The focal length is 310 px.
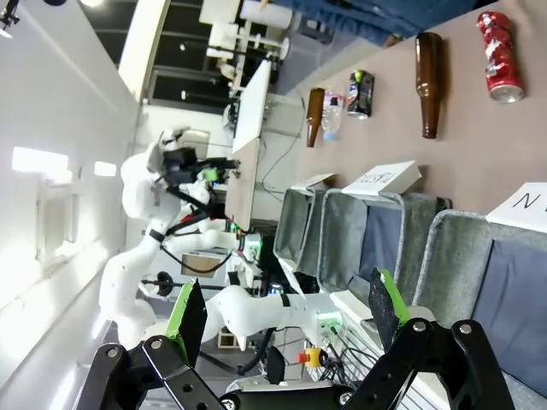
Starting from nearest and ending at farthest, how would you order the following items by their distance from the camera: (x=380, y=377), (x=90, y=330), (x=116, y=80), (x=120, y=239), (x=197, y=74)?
(x=380, y=377), (x=90, y=330), (x=116, y=80), (x=120, y=239), (x=197, y=74)

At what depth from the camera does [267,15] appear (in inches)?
154.35

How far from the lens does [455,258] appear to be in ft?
1.225

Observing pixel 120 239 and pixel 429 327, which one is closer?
pixel 429 327

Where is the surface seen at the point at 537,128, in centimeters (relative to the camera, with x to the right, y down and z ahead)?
(33.8, -10.6, 28.8)

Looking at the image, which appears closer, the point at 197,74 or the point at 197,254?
the point at 197,254

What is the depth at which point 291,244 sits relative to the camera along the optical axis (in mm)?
1031

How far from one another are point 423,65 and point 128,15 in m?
5.944

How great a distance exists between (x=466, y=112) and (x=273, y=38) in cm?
502.9

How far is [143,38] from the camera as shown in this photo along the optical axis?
188.47 inches

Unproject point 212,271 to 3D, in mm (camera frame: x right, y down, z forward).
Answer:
(-441, 435, 2191)

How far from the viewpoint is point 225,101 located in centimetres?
567.1

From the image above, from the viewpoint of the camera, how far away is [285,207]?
3.344ft

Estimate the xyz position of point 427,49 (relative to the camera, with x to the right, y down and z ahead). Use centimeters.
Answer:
(26.7, -28.0, 44.6)

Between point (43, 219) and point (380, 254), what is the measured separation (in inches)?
107.72

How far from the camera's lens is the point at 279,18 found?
394.9cm

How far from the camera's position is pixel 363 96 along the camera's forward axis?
26.88 inches

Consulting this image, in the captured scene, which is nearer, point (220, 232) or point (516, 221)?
point (516, 221)

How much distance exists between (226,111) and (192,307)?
227.98 inches

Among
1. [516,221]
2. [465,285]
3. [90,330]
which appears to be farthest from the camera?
[90,330]

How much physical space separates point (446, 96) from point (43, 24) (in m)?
2.701

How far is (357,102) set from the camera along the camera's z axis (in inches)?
26.98

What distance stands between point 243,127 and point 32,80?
1.799 m
